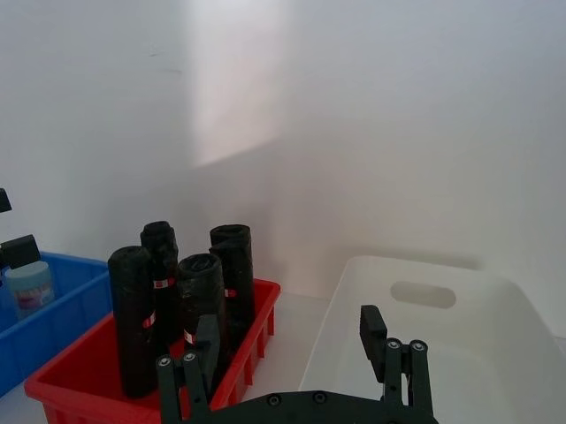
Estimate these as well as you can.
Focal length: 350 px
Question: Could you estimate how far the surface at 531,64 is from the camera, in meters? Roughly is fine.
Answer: 0.40 m

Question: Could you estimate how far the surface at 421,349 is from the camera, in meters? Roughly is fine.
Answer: 0.14 m

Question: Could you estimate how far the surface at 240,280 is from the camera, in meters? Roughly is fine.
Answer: 0.41 m

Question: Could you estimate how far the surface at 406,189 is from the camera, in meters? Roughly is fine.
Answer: 0.48 m

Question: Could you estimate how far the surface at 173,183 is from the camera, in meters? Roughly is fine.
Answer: 0.59 m

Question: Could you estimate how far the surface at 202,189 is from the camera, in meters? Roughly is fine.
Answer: 0.58 m

